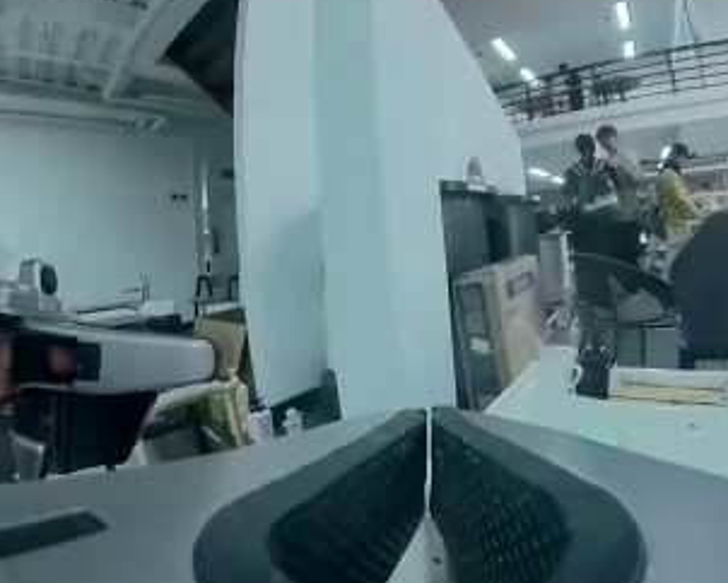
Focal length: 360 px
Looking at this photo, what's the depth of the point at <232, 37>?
Somewhere near 86.9 inches.
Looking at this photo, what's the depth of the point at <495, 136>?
Somewhere near 135.5 inches.
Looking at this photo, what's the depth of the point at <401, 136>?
Somewhere near 30.9 inches.
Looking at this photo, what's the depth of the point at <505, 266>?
Somewhere near 48.1 inches.
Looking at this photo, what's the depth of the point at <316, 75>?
Somewhere near 33.2 inches.
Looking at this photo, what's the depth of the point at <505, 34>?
Somewhere near 192.9 inches.
